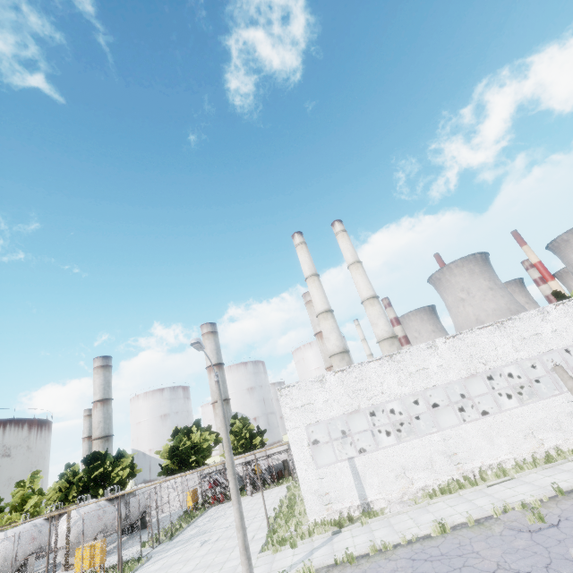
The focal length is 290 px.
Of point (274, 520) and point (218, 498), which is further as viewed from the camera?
point (218, 498)

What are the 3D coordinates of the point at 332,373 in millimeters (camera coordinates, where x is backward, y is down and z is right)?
(-19750, 6018, 3179)

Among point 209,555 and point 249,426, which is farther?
point 249,426

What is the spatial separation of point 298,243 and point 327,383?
30666mm

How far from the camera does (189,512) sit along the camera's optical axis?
1122 inches

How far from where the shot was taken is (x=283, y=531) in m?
17.0

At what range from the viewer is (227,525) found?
22.4m

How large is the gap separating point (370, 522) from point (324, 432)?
2032cm

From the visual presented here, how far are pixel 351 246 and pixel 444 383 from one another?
2967 centimetres

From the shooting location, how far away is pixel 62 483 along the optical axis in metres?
37.2

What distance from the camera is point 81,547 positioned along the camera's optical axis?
64.2ft

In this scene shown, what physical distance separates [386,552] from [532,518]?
5601mm

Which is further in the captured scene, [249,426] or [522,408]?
[249,426]

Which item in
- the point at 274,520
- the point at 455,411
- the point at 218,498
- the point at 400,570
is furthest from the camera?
the point at 218,498

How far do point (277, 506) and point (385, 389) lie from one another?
44.3 feet

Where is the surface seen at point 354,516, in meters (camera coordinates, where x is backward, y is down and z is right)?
(-16.47, 13.20, 3.89)

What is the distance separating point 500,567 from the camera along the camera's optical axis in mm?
8883

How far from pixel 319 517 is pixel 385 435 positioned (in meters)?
9.38

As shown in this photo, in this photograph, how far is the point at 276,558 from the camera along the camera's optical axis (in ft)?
46.5

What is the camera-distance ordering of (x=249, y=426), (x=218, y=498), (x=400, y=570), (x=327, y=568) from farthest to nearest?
(x=249, y=426) → (x=218, y=498) → (x=327, y=568) → (x=400, y=570)

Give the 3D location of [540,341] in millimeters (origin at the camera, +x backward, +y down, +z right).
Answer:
(-19094, 3670, 16916)

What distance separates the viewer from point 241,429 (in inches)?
1615

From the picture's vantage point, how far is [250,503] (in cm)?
2730
